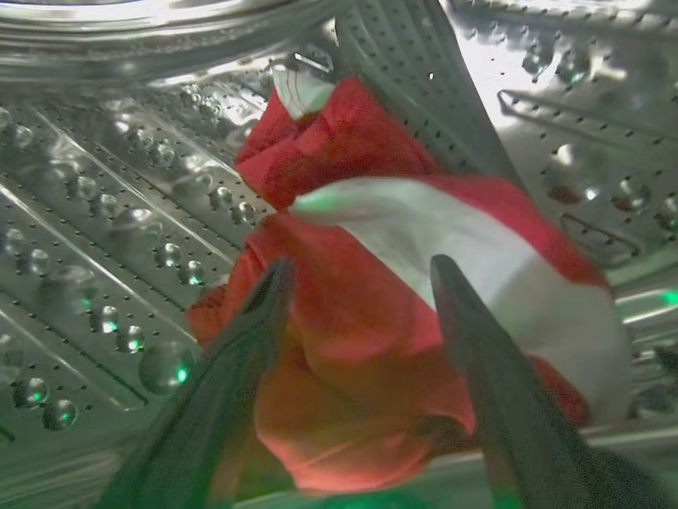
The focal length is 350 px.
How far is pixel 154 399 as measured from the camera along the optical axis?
19.3cm

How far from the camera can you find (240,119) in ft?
0.834

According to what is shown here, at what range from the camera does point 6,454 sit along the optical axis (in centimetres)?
16.9

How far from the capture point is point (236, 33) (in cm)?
24.8

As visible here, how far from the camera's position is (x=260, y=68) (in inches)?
10.36

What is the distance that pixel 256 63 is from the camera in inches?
10.33

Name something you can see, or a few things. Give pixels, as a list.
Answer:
- drum paddle (414, 84)
- perforated steel drum (61, 213)

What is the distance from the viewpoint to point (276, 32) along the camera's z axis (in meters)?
0.252
